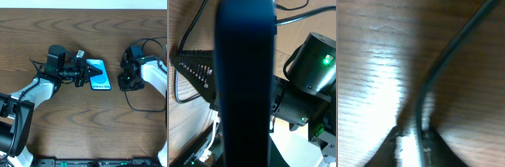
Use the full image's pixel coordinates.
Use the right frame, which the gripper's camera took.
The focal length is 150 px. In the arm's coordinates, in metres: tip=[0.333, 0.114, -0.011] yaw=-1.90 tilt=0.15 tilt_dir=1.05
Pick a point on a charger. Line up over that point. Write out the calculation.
Charger: at (448, 55)
Going straight down, the gripper lands at: (409, 137)
Offset right in the image ≈ 0.019 m
Offset up in the image ≈ 0.054 m
Image right, in the arm's axes = (cos(yaw), sin(yaw)) = (cos(-1.90), sin(-1.90)) = (-0.323, -0.946)
Image up, in the arm's axes = (-sin(yaw), cos(yaw)) = (0.946, -0.323)
Move = offset right * image right + offset up * image up = 0.019 * (-0.323, -0.946) + 0.054 * (0.946, -0.323) = (0.045, -0.035) m
Target = tip + move = (0.333, 0.114) + (0.045, -0.035) = (0.378, 0.079) m
Distance to move = sqrt(0.045^2 + (-0.035)^2) = 0.057 m
Lined up already (within 0.02 m)? 0.057 >= 0.02, so no
